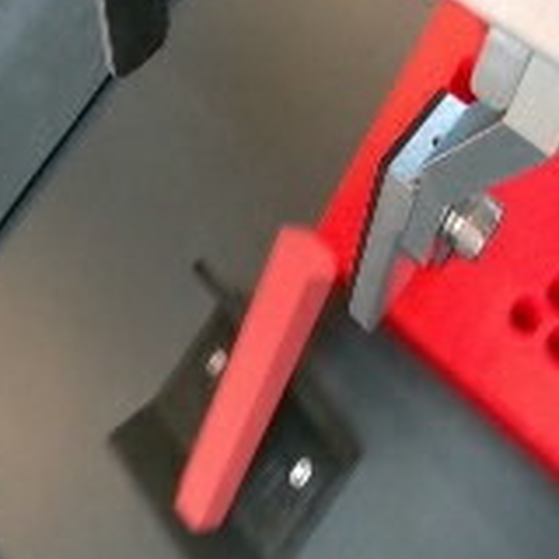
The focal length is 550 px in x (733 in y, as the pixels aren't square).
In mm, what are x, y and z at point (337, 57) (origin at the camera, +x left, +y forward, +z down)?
(-41, 397, -120)

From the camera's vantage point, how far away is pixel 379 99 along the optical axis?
0.387m

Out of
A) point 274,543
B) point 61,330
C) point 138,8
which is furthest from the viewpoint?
point 61,330

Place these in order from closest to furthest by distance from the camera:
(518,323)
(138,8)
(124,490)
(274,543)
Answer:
1. (138,8)
2. (518,323)
3. (274,543)
4. (124,490)

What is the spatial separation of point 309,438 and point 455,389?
9.1 cm

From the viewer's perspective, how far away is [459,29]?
33.3 centimetres

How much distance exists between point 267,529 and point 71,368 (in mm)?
165

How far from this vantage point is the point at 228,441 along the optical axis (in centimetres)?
29.8

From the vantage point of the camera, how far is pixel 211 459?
12.11 inches

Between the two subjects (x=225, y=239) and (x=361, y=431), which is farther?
(x=225, y=239)

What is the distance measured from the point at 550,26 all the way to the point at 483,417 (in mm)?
291

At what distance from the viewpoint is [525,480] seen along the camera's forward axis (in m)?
0.335

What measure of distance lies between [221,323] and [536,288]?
0.187 m

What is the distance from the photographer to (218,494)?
1.031ft

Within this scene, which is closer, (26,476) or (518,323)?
(518,323)

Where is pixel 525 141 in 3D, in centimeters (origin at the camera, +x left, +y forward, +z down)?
(-4.3, 10.0, -1.8)

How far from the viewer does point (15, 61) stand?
0.388 meters

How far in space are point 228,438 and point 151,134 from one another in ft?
0.651

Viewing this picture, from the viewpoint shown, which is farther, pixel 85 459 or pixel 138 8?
pixel 85 459

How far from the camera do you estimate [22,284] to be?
40.5 centimetres

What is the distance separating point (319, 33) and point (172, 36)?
0.378 feet

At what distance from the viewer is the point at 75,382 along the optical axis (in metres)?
0.386

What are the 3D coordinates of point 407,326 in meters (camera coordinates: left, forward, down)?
(-0.069, 0.311, 0.019)
